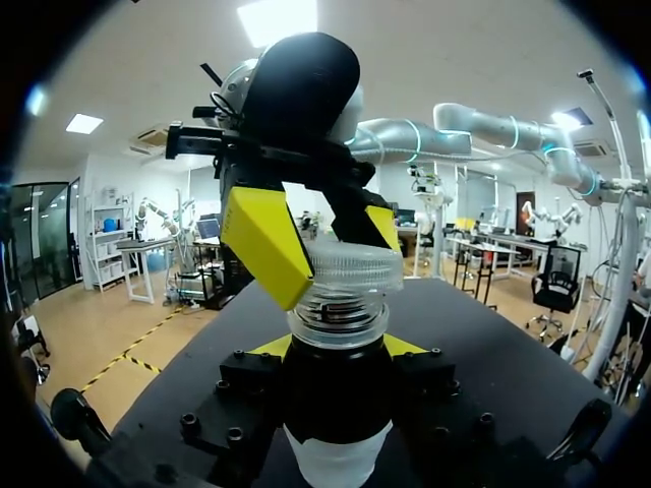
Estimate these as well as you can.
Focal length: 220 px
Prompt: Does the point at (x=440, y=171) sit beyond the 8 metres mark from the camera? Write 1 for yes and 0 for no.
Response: 0

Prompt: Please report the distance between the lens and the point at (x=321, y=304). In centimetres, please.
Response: 7.5 centimetres

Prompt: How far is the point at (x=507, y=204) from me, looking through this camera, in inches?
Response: 167.2 inches

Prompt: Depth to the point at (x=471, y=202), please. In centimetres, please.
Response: 446.4 centimetres

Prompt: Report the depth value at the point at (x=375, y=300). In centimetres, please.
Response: 7.9 centimetres

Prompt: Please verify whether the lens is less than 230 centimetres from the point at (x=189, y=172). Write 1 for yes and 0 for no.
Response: 0

